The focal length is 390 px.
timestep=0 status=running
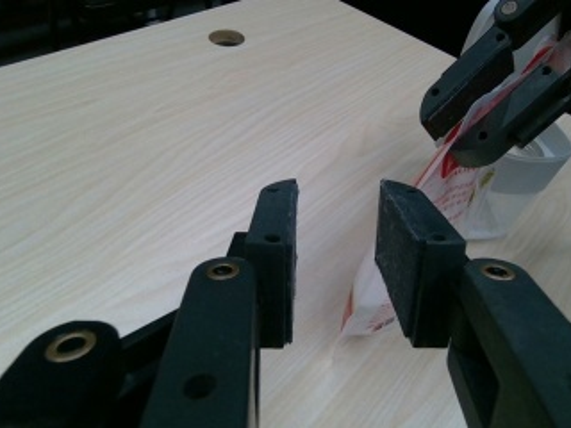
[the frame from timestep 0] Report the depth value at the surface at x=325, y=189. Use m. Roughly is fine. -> 0.37 m
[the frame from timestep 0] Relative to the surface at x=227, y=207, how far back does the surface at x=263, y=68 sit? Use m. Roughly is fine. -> 0.15 m
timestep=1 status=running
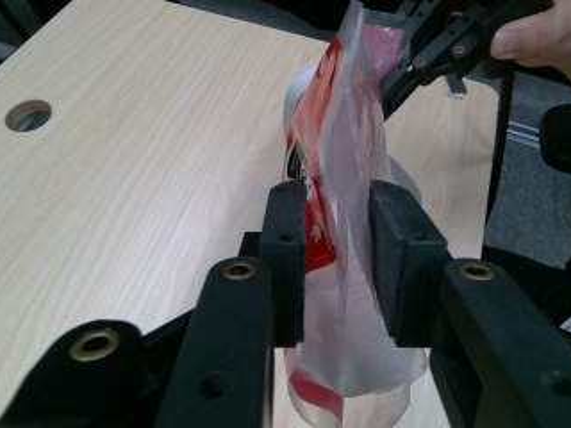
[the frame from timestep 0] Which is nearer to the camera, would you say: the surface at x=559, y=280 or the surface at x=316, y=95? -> the surface at x=559, y=280
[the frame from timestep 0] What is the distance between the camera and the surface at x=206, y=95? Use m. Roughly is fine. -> 0.45 m
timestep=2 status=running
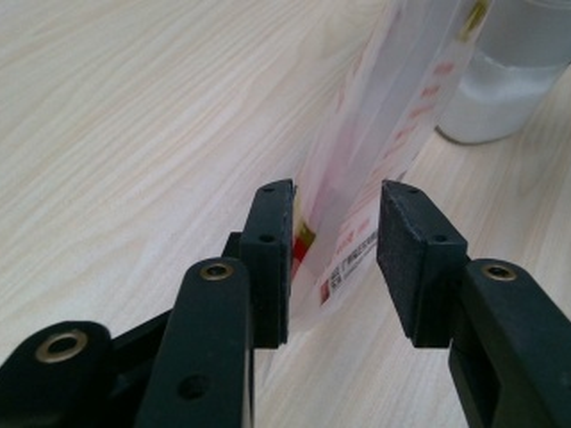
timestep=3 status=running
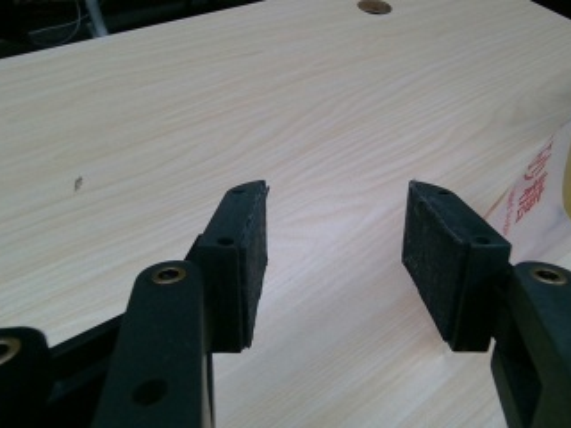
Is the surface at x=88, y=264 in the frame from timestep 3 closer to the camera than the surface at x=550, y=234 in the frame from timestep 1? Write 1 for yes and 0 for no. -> 1
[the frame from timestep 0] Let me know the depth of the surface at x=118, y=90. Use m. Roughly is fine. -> 0.44 m
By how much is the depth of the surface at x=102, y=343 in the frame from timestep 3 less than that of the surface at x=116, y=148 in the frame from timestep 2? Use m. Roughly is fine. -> 0.18 m
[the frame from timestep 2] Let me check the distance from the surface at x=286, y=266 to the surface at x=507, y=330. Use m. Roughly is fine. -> 0.04 m
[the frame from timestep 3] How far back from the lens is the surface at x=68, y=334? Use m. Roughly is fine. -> 0.24 m
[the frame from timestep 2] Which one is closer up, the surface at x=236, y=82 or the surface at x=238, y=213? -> the surface at x=238, y=213
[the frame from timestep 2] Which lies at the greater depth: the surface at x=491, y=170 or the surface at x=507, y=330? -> the surface at x=491, y=170
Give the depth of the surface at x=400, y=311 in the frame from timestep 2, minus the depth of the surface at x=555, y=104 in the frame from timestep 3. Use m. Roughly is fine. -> -0.32 m
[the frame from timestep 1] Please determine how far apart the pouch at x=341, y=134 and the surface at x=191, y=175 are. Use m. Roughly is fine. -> 0.33 m
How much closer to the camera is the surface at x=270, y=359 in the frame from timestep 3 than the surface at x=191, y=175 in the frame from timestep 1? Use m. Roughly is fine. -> 0.18 m
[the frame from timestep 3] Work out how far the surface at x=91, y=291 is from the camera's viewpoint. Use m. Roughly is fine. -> 0.26 m
